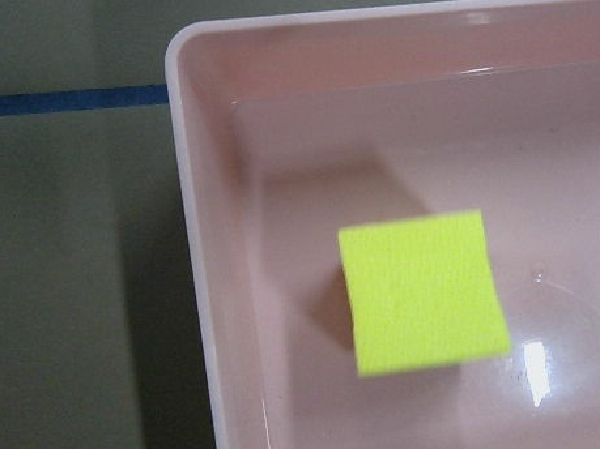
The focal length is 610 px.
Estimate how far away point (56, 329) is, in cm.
29.5
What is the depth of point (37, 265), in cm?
29.5
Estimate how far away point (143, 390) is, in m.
0.30
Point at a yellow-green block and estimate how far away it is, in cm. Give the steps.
Pixel: (420, 283)
Edges: (414, 220), (435, 366)
Size in the image = sqrt((435 - 414)**2 + (366 - 220)**2) = 148 px
Actual size ~ 6.2 cm
Depth = focal length * actual size / size in the image = 610 * 6.2 / 148 = 25.6 cm
